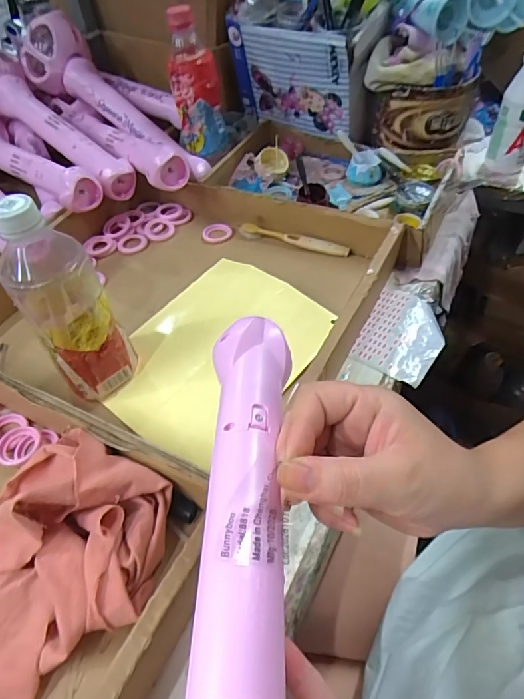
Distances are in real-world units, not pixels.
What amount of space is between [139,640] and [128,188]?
490 mm

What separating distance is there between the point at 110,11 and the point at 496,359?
890 mm

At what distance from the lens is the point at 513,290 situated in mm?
810

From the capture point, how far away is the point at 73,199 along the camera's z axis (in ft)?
1.731

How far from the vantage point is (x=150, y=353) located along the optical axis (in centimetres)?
45.4

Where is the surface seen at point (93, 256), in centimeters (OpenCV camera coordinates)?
(-20.7, -11.4, 56.9)

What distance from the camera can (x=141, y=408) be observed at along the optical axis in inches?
16.50

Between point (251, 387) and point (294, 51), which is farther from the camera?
point (294, 51)

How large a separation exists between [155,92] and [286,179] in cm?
22.7

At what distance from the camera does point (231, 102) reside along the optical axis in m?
0.677

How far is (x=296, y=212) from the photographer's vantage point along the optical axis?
0.542 m

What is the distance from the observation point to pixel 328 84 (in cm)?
59.4

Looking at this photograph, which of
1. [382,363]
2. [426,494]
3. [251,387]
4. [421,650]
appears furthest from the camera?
[382,363]

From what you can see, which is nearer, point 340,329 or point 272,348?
point 272,348

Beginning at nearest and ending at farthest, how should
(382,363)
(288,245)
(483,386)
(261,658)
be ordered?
(261,658), (382,363), (288,245), (483,386)

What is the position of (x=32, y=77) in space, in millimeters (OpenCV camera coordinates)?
(-324, -384, 655)

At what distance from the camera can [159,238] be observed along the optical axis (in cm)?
58.9

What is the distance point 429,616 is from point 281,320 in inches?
11.02

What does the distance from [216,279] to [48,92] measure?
0.425m

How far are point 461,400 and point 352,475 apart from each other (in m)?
0.835

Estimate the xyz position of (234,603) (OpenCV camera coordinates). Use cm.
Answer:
(-1.1, 9.9, 18.1)

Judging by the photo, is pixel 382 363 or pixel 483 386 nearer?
pixel 382 363

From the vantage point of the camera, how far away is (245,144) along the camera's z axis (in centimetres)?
65.7
